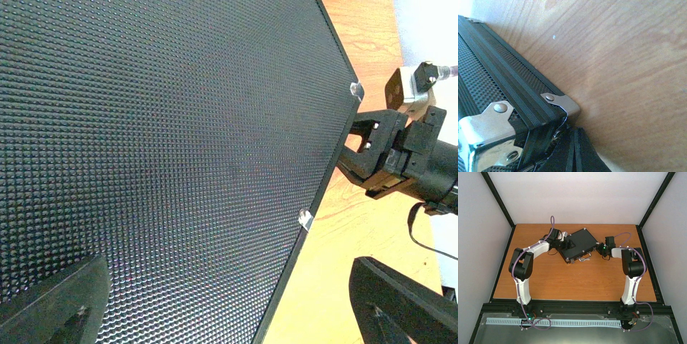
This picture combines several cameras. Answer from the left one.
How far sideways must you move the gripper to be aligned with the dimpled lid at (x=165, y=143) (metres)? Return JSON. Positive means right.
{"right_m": -0.028}
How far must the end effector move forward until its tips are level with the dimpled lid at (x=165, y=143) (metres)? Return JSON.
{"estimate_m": 0.046}
